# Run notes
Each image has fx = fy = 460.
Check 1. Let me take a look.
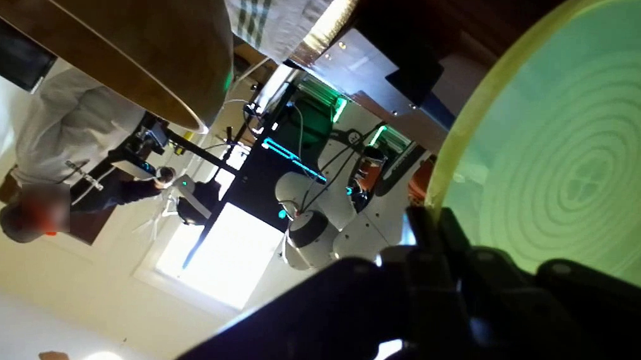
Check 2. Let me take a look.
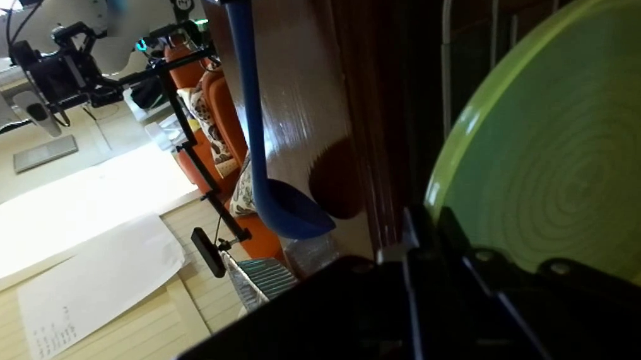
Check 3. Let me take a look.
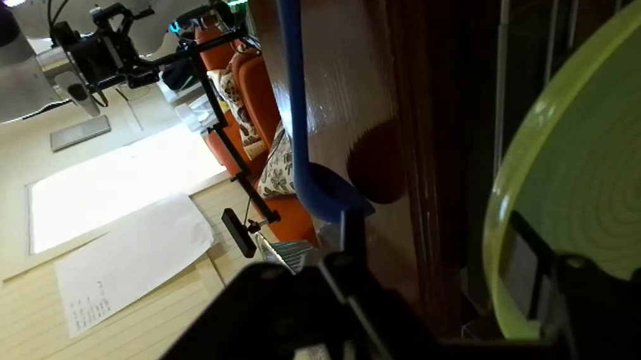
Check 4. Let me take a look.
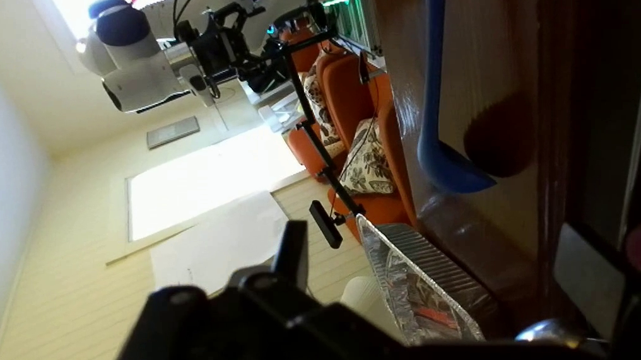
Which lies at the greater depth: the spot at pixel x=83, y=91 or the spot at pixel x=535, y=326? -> spot at pixel x=83, y=91
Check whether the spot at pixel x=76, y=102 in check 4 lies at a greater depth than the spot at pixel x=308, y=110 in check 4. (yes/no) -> yes
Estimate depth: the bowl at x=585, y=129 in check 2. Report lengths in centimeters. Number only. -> 18.4
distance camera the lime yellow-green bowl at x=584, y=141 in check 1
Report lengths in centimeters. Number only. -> 18.8
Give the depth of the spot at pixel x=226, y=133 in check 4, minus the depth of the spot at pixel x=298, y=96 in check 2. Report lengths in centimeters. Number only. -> 297.9
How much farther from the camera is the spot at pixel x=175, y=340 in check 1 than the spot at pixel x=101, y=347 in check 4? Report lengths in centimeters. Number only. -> 162.4
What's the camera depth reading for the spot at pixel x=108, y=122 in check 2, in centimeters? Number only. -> 347.1
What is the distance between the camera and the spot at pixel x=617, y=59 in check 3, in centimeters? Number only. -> 15.1
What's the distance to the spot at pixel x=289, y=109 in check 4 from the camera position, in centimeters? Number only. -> 310.6
